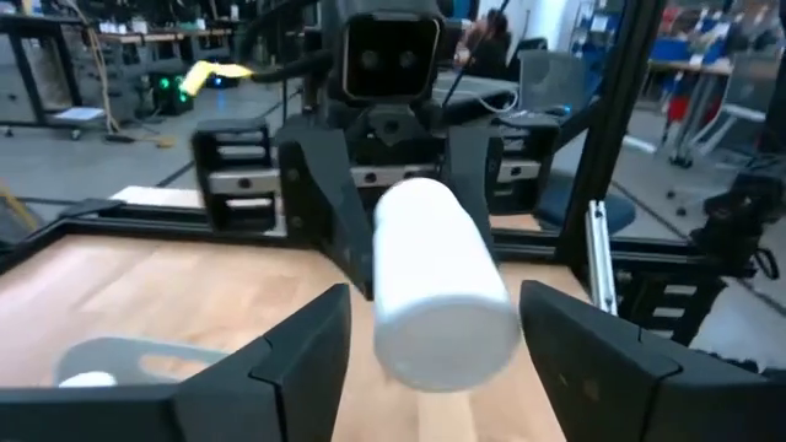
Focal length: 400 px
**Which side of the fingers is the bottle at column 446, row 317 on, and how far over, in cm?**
0.3 cm to the right

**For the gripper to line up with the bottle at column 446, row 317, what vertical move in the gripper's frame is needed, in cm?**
0.4 cm down

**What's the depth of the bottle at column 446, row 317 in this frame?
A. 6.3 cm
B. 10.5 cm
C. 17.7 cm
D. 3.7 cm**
B

